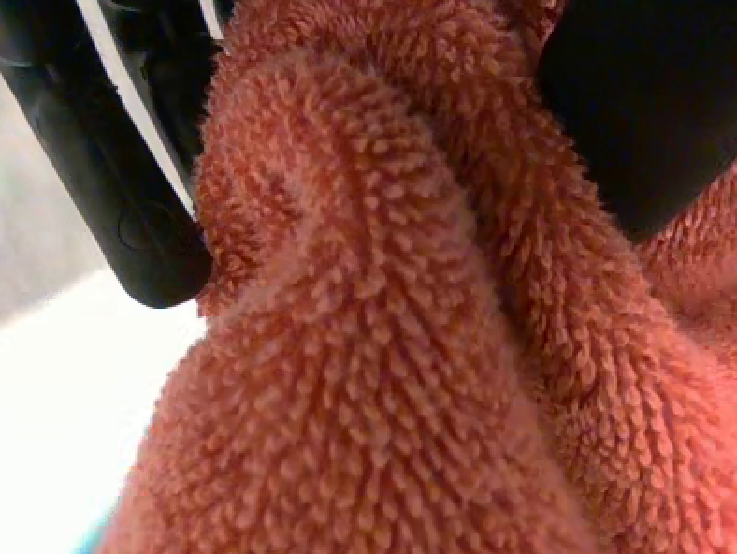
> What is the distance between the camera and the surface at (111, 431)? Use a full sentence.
As far as I can tell, the surface at (111, 431) is 380 mm from the camera.
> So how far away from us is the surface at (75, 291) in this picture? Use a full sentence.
From the lens, the surface at (75, 291) is about 571 mm away.
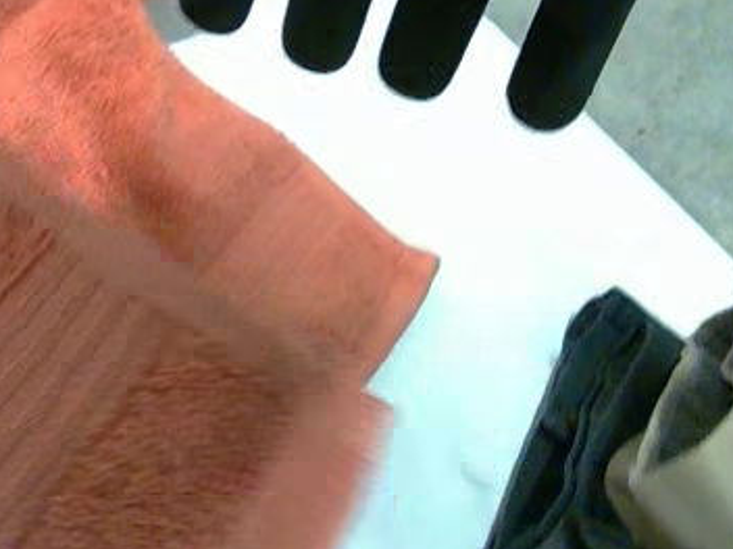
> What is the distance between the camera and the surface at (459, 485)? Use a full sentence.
As far as I can tell, the surface at (459, 485) is 289 mm from the camera.
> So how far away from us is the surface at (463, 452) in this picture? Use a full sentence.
From the lens, the surface at (463, 452) is about 300 mm away.
